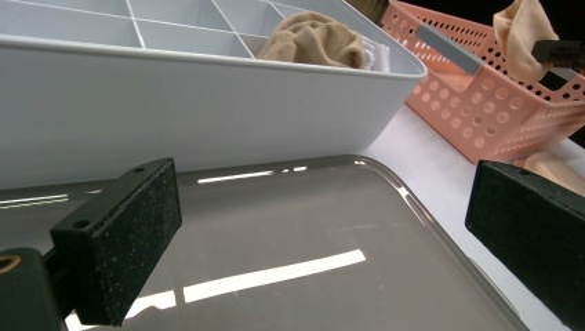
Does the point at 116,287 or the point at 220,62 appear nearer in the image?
the point at 116,287

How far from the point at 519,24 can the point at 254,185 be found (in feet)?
1.292

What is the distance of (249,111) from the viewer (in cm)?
15.0

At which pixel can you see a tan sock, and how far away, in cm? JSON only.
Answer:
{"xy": [313, 42], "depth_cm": 17.4}

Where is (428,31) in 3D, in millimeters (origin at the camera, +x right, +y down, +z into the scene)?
(144, -140, 310)

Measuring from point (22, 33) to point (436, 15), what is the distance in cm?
45.2

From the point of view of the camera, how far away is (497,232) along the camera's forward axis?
0.081 m

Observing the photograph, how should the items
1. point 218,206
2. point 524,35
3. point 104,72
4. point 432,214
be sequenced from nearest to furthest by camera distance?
1. point 104,72
2. point 218,206
3. point 432,214
4. point 524,35

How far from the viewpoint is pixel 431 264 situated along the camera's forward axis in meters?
0.184

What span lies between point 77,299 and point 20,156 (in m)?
0.090

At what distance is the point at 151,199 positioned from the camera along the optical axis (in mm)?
74

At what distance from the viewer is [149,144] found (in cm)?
13.8

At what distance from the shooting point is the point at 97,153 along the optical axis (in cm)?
13.0

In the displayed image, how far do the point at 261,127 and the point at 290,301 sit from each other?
8.8 cm

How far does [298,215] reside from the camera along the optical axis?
174 millimetres

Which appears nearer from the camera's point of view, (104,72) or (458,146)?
(104,72)

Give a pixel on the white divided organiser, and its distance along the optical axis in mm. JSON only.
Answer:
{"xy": [171, 104], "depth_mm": 127}

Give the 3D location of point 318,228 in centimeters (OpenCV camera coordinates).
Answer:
(1.6, 3.7, 17.2)

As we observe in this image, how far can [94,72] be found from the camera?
0.103 meters

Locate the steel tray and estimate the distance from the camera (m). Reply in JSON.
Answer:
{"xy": [276, 228], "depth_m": 0.162}
